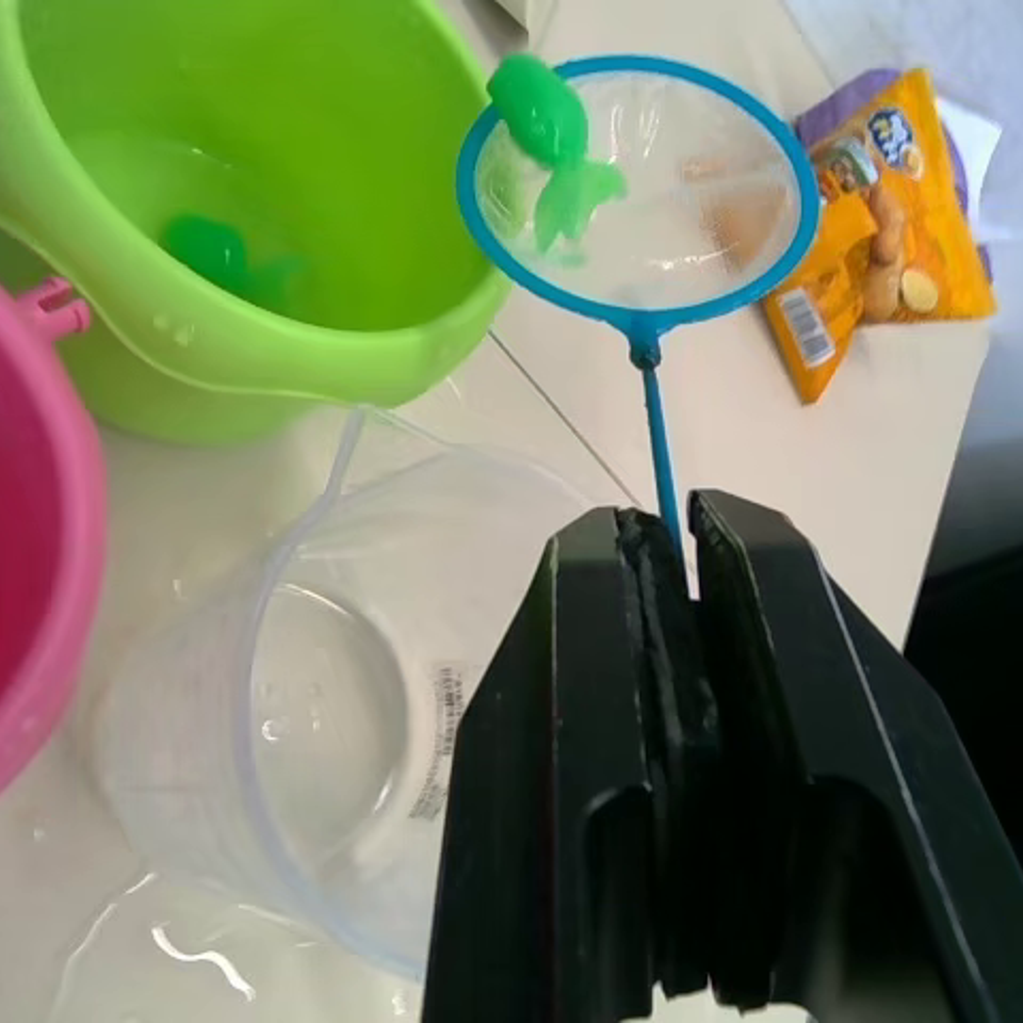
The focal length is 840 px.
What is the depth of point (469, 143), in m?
0.17
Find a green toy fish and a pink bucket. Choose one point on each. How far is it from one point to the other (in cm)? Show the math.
Green toy fish: pixel (542, 111), depth ≈ 17.0 cm
Pink bucket: pixel (7, 446), depth ≈ 13.0 cm
Difference in the image plane ≈ 10.8 cm
Depth difference = 17.0 − 13.0 = 4.0 cm
Total distance = √(difference in the image plane² + depth difference²) = √(10.8² + 4.0²) = 11.5 cm
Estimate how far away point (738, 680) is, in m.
0.07
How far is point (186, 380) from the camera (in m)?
0.15
